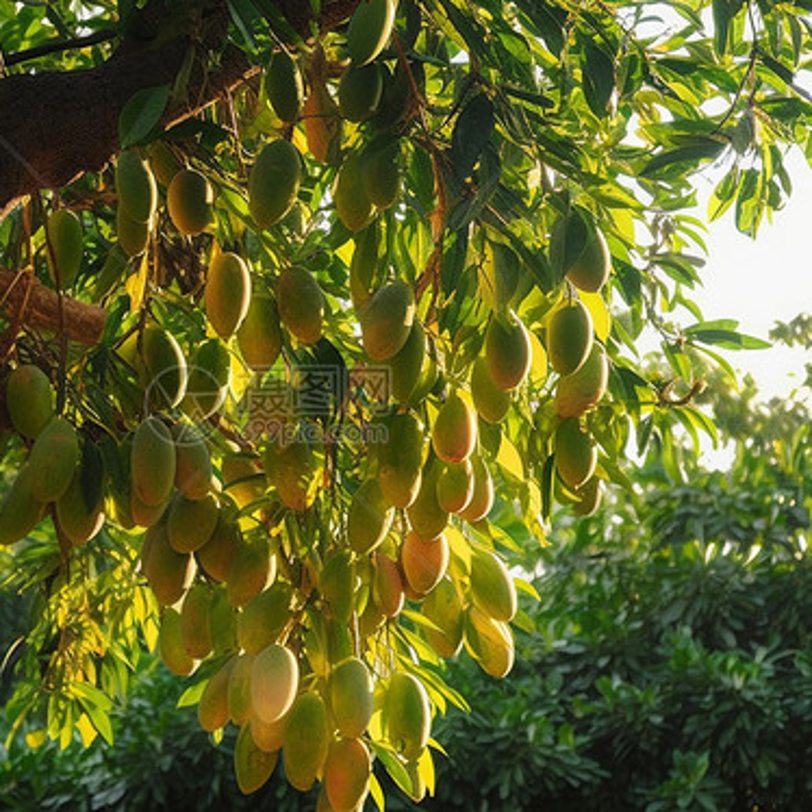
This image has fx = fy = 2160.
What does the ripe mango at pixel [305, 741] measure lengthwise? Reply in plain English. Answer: The longest side of the ripe mango at pixel [305, 741] is approximately 0.4 feet.
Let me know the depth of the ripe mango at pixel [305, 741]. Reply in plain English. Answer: From the lens, the ripe mango at pixel [305, 741] is about 7.9 feet away.
